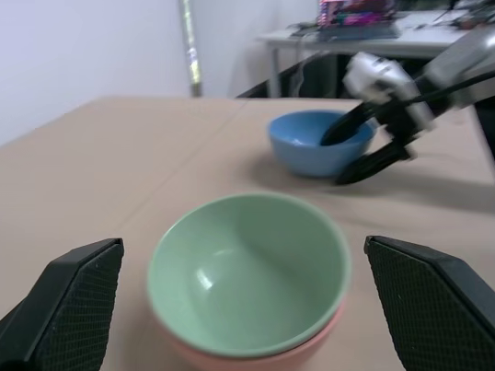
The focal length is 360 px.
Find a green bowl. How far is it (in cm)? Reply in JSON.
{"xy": [249, 275], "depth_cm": 29.6}
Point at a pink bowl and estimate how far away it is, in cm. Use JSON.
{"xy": [271, 367], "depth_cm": 20.1}
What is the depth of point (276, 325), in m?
0.26
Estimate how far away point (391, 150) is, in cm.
38.5
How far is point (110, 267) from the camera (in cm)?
9.2
